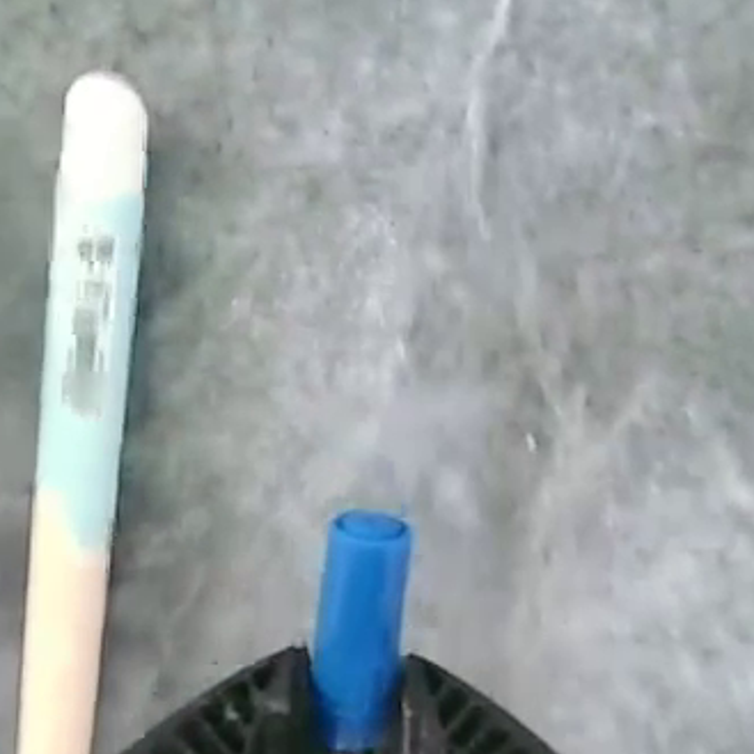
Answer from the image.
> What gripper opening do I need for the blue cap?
roughly 0.4 inches
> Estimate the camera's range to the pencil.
roughly 6.2 inches
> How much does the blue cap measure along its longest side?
roughly 1.1 inches
